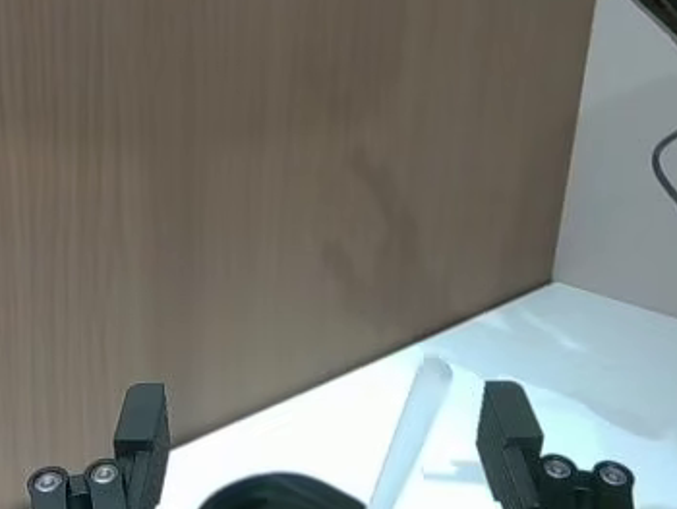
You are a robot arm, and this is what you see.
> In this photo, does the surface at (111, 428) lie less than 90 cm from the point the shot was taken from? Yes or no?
yes
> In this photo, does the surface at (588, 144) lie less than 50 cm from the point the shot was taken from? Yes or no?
no
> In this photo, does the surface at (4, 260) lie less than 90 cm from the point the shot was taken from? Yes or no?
yes
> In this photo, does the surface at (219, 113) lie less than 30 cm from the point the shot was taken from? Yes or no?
no
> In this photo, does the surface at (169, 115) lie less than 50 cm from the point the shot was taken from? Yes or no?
yes
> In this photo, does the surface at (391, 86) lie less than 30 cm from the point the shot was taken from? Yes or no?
no
